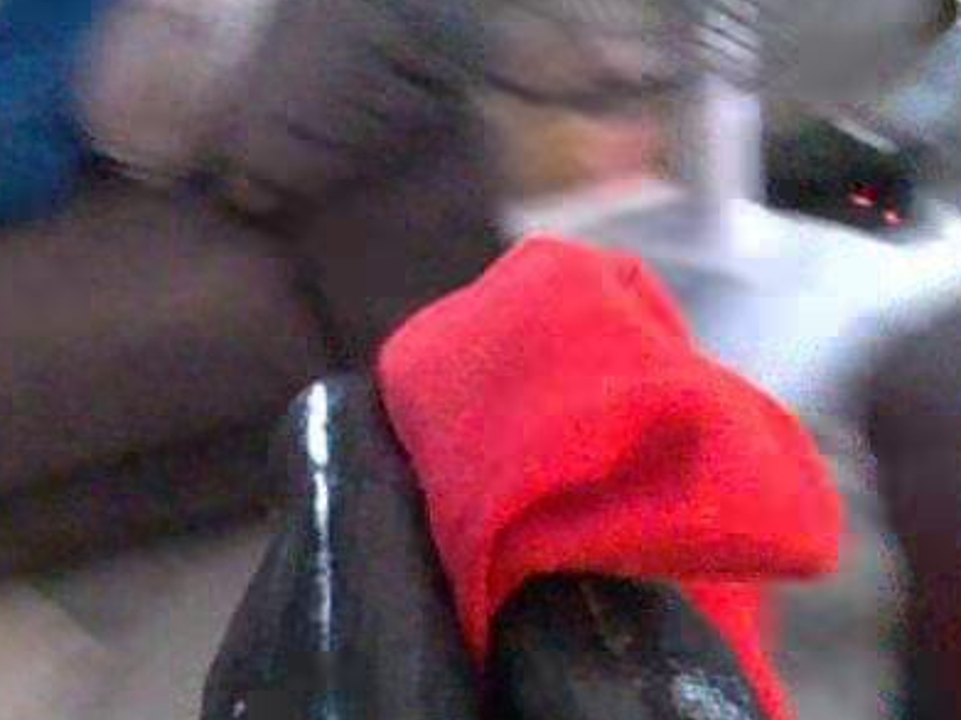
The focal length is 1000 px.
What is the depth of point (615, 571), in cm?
6.2
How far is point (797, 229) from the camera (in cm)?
74.1
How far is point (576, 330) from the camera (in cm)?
6.9
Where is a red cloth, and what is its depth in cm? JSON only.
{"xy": [568, 428], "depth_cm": 6.2}
